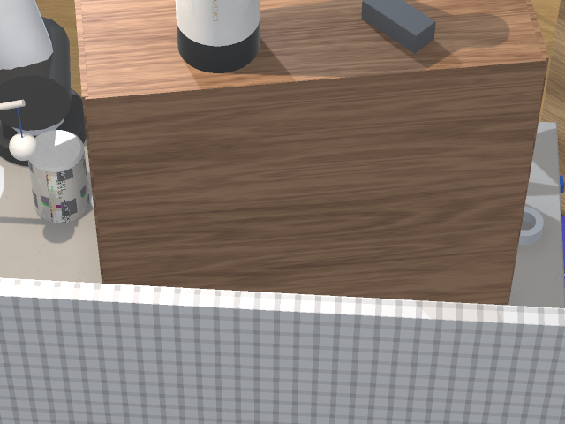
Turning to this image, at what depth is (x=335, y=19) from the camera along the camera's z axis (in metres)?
2.017

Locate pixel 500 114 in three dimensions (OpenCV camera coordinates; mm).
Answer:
(238, -107, 2034)

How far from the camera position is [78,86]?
2.924 metres

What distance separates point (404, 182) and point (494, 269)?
213 mm

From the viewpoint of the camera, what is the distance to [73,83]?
114.98 inches

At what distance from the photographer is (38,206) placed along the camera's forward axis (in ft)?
8.046

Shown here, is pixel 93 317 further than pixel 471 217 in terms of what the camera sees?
No

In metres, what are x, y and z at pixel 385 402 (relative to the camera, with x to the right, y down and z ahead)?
(0.095, 0.176, 1.719)

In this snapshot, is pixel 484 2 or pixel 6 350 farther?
pixel 484 2

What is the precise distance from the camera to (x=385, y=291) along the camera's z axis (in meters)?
2.251

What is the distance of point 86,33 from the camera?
200.1cm

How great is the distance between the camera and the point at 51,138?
2415mm

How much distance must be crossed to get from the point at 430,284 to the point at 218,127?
39.9 cm

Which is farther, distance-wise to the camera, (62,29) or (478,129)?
(62,29)

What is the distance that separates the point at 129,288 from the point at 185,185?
432 mm

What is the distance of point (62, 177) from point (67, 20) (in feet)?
1.616

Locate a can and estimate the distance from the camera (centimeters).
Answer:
(59,177), 239.1 centimeters

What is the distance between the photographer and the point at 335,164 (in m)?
2.064
